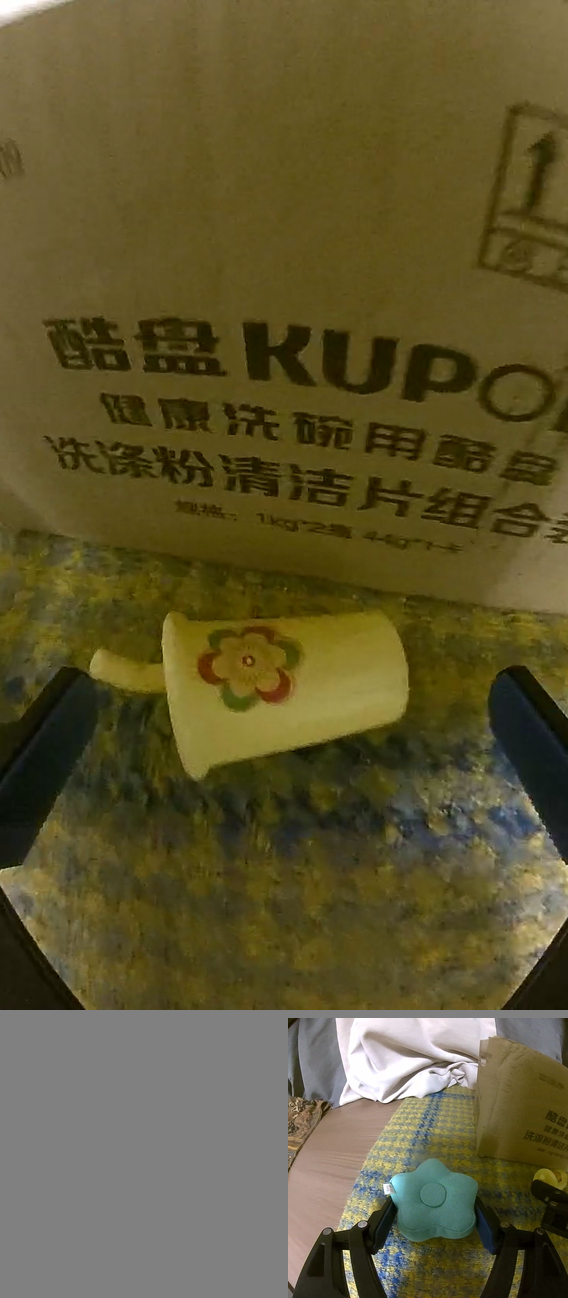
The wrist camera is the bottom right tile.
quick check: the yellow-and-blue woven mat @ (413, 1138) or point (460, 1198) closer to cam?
point (460, 1198)
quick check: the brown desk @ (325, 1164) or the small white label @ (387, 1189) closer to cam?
the small white label
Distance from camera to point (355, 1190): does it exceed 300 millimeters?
no
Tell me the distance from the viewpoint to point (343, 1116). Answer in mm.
about 315 millimeters
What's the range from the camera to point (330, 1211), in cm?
about 13.9 centimeters
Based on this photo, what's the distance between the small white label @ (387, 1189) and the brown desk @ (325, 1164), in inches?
about 7.5 inches
